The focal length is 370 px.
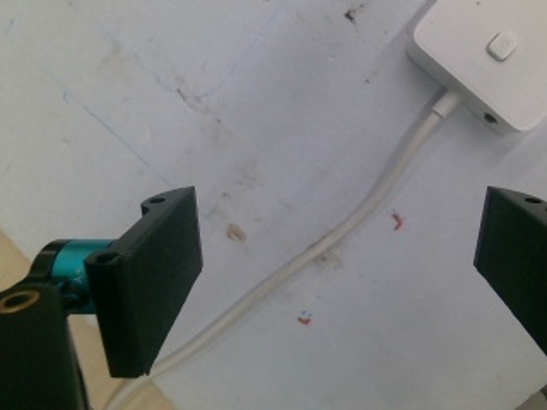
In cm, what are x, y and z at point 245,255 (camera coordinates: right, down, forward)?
(-1.9, 3.6, 26.9)

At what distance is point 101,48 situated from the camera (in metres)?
0.278

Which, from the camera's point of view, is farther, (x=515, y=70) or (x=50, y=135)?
(x=50, y=135)

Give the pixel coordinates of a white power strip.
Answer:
(532, 58)

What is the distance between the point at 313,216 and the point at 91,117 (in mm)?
181

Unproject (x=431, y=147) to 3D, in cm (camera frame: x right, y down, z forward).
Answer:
(10.1, -3.6, 22.7)

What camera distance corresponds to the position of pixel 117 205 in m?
0.291

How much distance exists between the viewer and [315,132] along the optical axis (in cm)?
24.6

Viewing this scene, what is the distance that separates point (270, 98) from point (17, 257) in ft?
0.845

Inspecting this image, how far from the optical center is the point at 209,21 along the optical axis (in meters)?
0.256

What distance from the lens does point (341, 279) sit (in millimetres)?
252

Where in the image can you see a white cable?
(354, 224)

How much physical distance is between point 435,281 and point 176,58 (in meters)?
0.232

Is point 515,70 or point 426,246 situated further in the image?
point 426,246

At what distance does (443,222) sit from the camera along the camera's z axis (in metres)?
0.231

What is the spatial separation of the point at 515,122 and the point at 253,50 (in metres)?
0.167

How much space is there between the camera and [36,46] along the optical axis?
0.292 m

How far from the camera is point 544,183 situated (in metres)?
0.213
